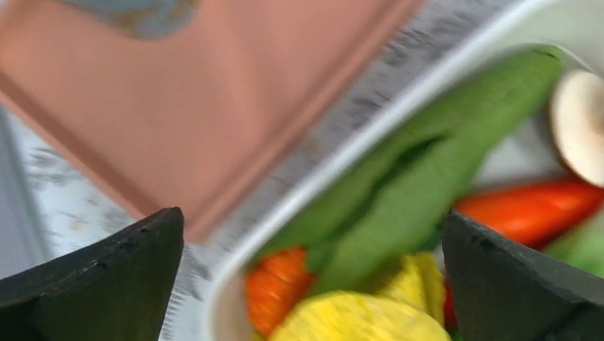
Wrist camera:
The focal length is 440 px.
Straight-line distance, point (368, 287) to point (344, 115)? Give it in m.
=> ~0.133 m.
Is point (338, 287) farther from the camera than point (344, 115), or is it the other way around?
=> Point (344, 115).
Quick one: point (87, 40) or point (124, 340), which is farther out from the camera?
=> Point (87, 40).
